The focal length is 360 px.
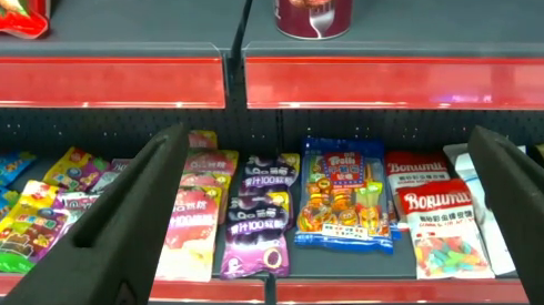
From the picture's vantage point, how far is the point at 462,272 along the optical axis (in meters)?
0.54

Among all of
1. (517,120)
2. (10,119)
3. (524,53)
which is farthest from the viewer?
(10,119)

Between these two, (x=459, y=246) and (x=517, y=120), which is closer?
(x=459, y=246)

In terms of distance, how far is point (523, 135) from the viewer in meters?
0.69

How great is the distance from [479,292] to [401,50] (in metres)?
0.47

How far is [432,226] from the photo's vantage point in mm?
566

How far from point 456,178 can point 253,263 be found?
0.39m

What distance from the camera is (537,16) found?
0.30 meters

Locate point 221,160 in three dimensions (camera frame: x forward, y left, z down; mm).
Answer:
(708, 95, 15)

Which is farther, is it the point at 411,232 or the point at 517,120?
the point at 517,120

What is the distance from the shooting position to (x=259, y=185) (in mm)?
667

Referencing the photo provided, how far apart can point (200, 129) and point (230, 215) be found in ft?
0.71

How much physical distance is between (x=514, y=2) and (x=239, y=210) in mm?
487

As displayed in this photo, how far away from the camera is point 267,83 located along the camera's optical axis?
27.5 cm

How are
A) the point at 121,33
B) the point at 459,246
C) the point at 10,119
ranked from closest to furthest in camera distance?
the point at 121,33, the point at 459,246, the point at 10,119

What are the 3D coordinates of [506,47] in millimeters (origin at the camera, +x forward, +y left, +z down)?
(257, -178, -80)

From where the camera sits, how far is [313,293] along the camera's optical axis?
22.00 inches

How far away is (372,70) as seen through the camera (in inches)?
10.40

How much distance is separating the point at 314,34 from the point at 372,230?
0.38 m

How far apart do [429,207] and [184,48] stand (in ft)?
1.56

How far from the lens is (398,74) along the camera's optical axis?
0.26 metres

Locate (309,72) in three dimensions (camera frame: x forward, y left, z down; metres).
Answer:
(0.269, -0.029, -0.060)

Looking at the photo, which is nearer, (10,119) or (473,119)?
(473,119)
